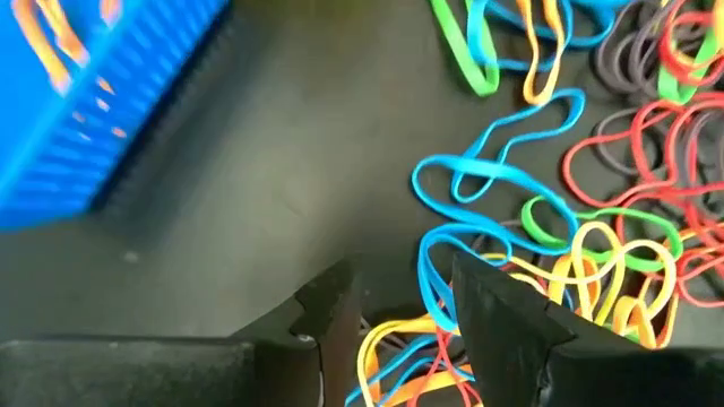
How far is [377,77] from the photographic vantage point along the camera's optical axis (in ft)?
0.57

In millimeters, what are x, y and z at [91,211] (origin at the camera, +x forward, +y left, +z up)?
(161, 122, -2)

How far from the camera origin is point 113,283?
0.526ft

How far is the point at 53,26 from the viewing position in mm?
158

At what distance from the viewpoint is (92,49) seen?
11.3cm

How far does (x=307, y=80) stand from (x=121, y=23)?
2.99 inches

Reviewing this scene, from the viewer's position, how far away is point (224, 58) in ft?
0.56

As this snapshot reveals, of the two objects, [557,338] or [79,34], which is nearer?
[557,338]

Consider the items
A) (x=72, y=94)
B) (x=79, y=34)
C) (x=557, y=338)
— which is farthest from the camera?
(x=79, y=34)

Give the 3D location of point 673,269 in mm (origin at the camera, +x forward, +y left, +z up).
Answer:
(160, -136, -27)

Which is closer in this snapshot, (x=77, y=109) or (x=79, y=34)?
(x=77, y=109)

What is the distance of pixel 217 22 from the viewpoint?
0.17 metres

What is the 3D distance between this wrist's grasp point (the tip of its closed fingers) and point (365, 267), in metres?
0.06

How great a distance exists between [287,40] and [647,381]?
0.18m

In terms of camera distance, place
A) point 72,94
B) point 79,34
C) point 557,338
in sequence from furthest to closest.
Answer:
1. point 79,34
2. point 72,94
3. point 557,338

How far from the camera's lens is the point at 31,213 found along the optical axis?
0.13 metres

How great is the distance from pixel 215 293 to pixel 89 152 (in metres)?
0.07

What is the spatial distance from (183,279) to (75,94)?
0.276 feet

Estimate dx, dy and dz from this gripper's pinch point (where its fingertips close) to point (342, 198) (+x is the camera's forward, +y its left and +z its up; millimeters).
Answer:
(60, 21, 23)

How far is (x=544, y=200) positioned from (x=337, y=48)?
123mm

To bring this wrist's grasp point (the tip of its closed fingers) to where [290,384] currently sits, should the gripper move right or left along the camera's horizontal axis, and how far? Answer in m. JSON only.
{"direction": "left", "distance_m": 0.020}

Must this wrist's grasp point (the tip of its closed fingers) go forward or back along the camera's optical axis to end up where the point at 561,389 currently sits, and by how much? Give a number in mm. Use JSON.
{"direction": "back", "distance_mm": 58}

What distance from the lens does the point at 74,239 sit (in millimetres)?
160

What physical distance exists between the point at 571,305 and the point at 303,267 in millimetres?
123

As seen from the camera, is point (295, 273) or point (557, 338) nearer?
point (557, 338)

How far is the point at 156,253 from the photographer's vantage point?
6.39 inches

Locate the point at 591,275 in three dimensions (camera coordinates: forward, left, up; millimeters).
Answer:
(159, -99, -30)
